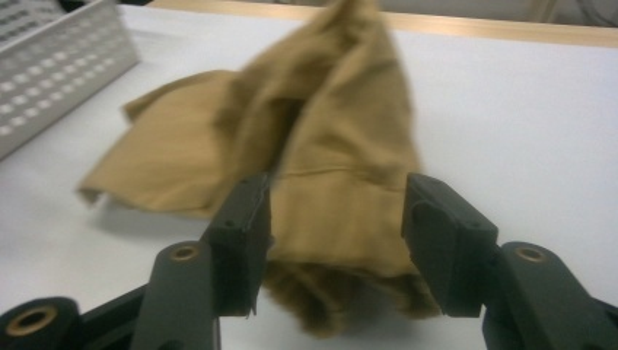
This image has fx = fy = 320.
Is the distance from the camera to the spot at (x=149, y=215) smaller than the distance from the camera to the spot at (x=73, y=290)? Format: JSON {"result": false}
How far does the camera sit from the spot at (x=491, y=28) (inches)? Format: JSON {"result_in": 16.1}
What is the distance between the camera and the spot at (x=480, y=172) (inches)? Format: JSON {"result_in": 9.4}
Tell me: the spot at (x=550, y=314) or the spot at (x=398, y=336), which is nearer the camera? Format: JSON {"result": "spot at (x=550, y=314)"}
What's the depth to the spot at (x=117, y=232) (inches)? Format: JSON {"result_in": 9.6}
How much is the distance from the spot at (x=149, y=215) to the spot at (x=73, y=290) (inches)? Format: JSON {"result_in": 2.7}
